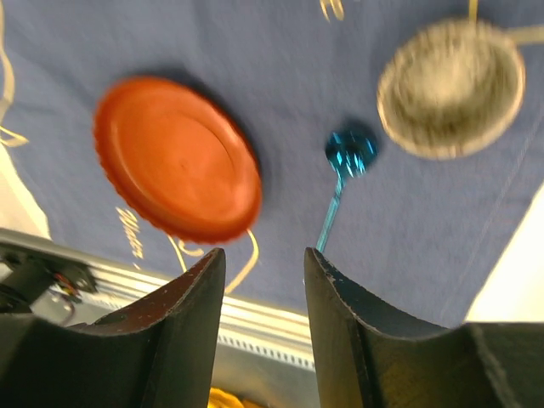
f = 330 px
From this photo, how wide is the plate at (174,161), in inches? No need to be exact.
7 in
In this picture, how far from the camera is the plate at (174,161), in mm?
323 mm
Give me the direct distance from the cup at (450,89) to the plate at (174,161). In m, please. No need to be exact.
0.24 m
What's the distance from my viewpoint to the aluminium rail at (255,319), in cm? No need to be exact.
47 cm
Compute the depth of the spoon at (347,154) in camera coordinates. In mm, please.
241 mm
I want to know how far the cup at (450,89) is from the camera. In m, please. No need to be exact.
0.21 m
